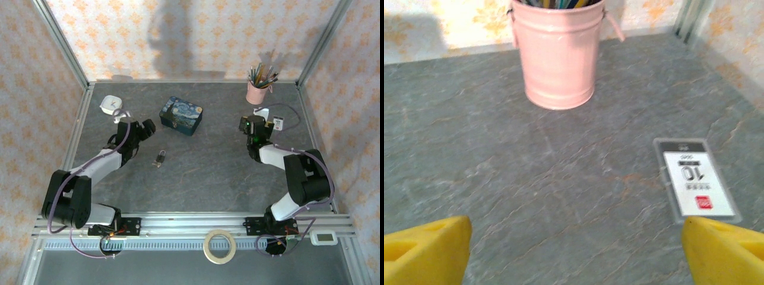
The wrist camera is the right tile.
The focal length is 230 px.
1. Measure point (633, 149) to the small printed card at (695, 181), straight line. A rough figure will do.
Going straight from point (633, 149) to the small printed card at (695, 181) covers 0.07 metres.
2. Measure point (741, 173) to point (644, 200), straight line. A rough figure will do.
Going straight from point (741, 173) to point (644, 200) covers 0.11 metres.
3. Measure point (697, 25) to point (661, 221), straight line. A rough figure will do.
Going straight from point (697, 25) to point (661, 221) covers 0.39 metres.
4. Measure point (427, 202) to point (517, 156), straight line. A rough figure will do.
Going straight from point (427, 202) to point (517, 156) covers 0.09 metres.
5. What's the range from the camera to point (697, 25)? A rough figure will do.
Relative to the camera, point (697, 25) sits at a depth of 0.43 metres.
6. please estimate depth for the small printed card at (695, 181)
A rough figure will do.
The distance between the lens and the small printed card at (695, 181) is 0.21 metres.
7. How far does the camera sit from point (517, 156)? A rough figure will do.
Point (517, 156) sits 0.24 metres from the camera.
